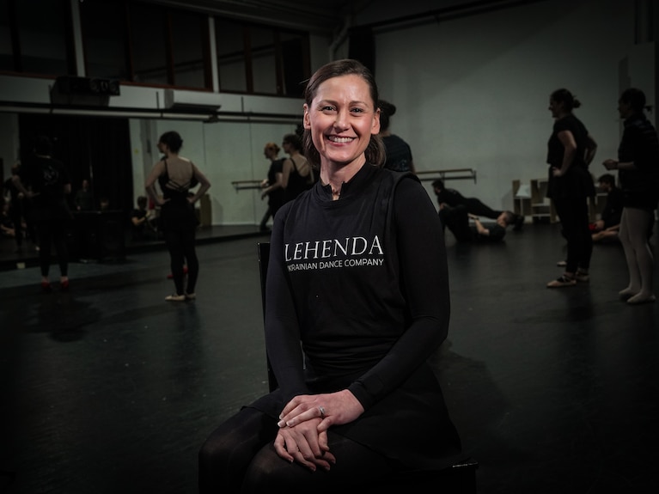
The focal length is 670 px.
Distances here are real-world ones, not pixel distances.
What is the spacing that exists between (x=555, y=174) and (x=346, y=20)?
10.1m

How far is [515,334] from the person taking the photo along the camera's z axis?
3956 mm

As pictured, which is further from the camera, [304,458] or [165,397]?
[165,397]

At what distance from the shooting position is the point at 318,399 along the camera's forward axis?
128 cm

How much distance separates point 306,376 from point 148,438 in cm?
137

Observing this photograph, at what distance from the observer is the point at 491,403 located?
2800mm

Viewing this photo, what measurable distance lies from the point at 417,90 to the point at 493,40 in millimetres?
1794

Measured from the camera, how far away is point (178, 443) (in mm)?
2524

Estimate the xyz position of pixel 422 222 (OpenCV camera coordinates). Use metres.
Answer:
(0.19, -0.05, 1.38)

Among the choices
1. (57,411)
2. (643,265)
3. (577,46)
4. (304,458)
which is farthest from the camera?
(577,46)

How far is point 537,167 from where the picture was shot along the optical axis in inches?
493

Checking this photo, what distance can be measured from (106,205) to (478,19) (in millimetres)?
7804

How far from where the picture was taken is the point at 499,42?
12.7 m

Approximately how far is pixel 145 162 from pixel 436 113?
19.2ft

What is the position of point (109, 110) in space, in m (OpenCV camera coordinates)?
(-3.39, -2.11, 10.23)

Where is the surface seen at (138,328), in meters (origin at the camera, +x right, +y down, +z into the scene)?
(-1.34, 0.57, 4.66)

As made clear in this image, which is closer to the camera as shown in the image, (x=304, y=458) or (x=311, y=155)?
(x=304, y=458)

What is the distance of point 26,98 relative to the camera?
9.39 meters

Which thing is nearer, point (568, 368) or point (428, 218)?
point (428, 218)

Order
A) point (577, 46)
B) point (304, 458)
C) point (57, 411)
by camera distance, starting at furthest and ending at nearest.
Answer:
point (577, 46), point (57, 411), point (304, 458)

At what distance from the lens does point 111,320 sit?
5.04 metres

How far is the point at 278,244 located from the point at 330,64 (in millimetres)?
431

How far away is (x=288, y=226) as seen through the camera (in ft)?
4.99
